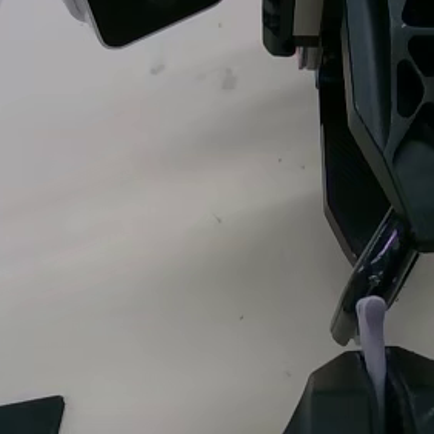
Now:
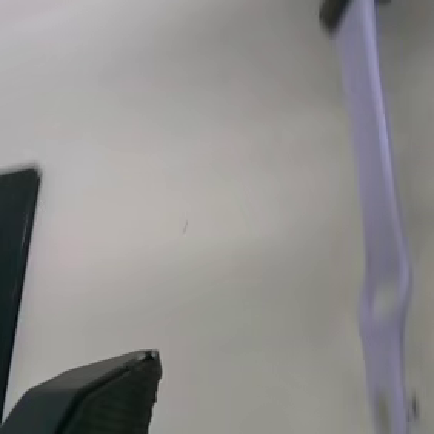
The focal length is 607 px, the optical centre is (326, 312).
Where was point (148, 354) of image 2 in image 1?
on the gripper
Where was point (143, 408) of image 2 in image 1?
on the gripper
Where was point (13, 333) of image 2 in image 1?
out of view
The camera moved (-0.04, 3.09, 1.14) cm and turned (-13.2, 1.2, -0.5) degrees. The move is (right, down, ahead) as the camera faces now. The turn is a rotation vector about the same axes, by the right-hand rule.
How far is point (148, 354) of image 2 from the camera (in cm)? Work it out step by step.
Same point in image 1: it moves with the camera, so can't triangulate
Estimated depth ≈ 9.6 cm
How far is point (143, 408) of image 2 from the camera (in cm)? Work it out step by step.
Same point in image 1: it moves with the camera, so can't triangulate
Estimated depth ≈ 9.5 cm
